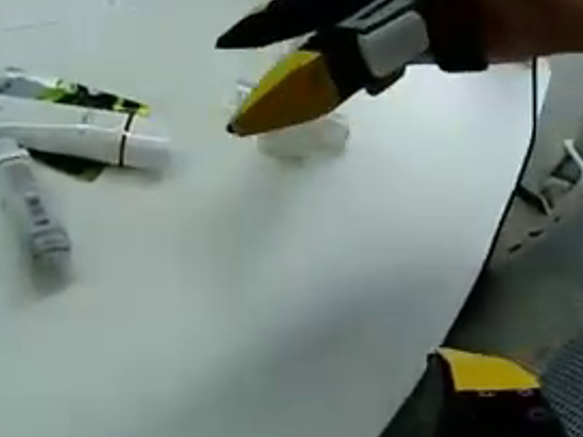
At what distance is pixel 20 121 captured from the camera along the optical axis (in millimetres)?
287

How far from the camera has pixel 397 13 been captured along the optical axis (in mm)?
186

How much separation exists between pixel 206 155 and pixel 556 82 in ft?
7.645

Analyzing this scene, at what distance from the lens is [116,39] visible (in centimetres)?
50.0

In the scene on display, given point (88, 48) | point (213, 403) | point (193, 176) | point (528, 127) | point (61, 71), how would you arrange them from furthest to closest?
point (528, 127)
point (88, 48)
point (61, 71)
point (193, 176)
point (213, 403)

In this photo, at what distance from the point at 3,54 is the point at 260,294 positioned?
38.7cm

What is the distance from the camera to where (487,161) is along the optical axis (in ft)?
1.807

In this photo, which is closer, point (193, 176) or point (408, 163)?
point (193, 176)

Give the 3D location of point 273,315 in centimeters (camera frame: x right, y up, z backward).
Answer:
(-0.9, -5.8, -26.8)

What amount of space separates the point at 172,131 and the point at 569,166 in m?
1.676

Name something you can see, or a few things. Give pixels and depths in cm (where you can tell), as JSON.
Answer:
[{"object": "green sachet", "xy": [71, 95]}, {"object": "clear glass dish", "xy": [303, 136]}, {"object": "large white tube", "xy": [56, 136], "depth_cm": 29.3}, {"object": "smaller grey-white tube", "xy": [31, 213], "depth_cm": 22.3}]

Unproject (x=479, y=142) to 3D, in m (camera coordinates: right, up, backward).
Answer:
(0.265, 0.095, -0.589)

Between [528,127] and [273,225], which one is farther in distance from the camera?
[528,127]

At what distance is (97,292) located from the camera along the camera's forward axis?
23.6 cm

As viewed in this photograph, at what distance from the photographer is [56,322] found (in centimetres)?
21.2

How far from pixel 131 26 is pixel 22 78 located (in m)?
0.224

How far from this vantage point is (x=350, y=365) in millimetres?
258

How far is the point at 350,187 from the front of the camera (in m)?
0.401
